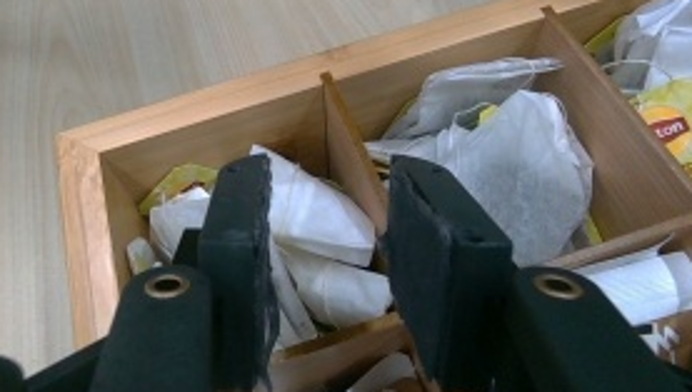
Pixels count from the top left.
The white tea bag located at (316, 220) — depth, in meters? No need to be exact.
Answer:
0.14
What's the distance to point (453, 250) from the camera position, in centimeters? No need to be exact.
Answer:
8
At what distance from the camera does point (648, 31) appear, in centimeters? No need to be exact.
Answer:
16
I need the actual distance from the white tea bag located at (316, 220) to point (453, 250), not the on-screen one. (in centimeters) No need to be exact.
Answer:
7
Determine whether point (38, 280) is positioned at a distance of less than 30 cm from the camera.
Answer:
Yes.
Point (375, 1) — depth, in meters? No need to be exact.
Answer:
0.27
